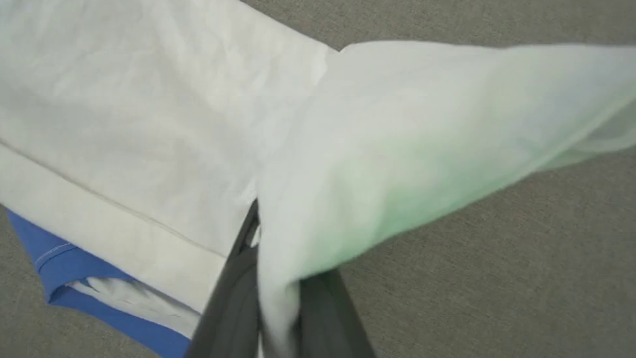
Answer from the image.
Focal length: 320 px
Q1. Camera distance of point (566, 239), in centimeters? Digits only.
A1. 22.4

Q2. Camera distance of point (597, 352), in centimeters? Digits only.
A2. 21.9

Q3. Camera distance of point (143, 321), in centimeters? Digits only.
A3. 18.7

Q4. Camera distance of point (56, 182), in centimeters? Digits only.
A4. 17.5

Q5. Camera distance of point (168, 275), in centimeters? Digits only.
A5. 17.9

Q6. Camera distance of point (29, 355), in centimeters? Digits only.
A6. 18.5

